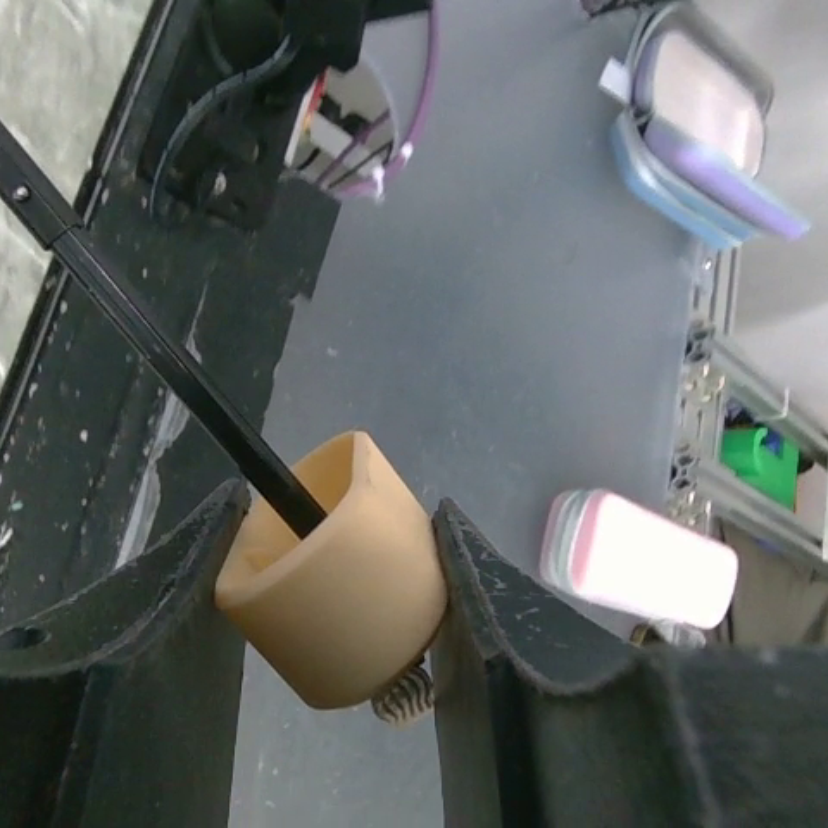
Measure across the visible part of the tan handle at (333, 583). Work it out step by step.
Actual size ≈ 3.3 cm
Edge pixels: (259, 650), (420, 507)
Size in pixels = √((420 - 259)² + (650 - 507)²) = 215 px
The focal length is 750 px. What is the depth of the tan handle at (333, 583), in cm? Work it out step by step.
Depth = focal length × actual size / size in pixels = 750 × 3.3 / 215 = 11.5 cm
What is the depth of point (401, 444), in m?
0.454
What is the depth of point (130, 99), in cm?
36.7
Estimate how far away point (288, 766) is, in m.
0.389
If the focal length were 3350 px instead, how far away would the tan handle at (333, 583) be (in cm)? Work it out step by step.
Depth = focal length × actual size / size in pixels = 3350 × 3.3 / 215 = 51.4 cm
